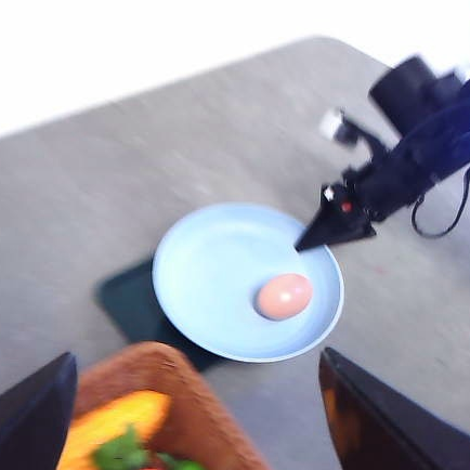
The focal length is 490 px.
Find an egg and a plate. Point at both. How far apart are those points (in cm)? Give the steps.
Egg: at (284, 296), depth ≈ 56.6 cm
Plate: at (219, 255), depth ≈ 64.4 cm
Difference across the image ≈ 8.6 cm
Depth difference = 64.4 - 56.6 = 7.8 cm
Distance = √(difference across the image² + depth difference²) = √(8.6² + 7.8²) = 11.6 cm
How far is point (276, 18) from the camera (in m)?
1.042
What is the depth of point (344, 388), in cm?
10.6
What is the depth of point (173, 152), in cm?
80.0
